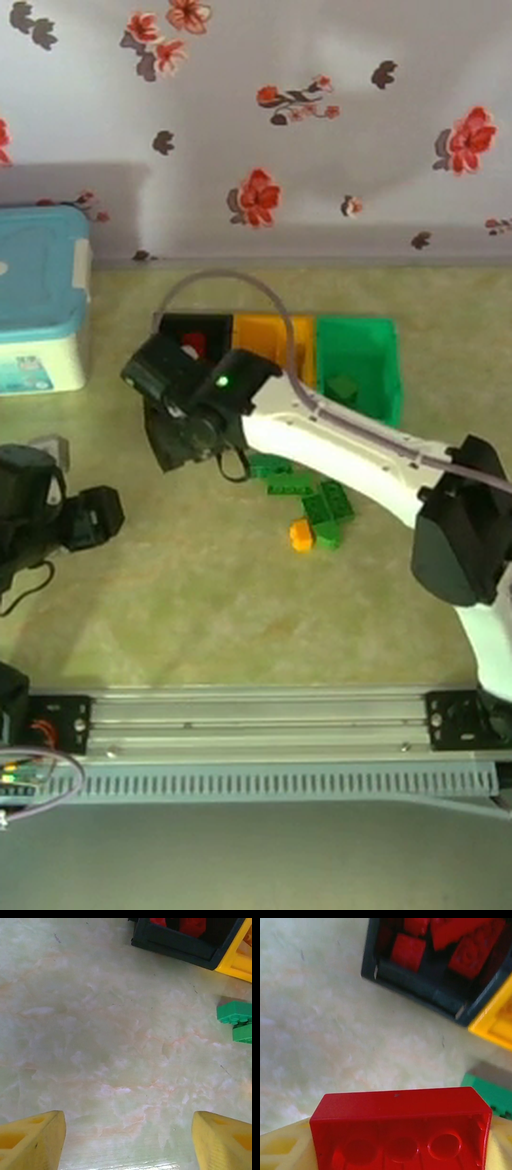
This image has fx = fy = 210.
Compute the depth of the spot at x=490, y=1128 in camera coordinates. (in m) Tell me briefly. Close to 0.070 m.
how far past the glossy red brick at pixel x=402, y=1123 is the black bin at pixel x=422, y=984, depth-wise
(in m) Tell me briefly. Around 0.117 m, I think.
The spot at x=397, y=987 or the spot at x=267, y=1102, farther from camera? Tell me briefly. The spot at x=267, y=1102 lies farther out.
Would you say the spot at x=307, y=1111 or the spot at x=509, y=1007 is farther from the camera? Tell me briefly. The spot at x=307, y=1111 is farther.
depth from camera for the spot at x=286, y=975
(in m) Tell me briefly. Looks like 0.243 m.
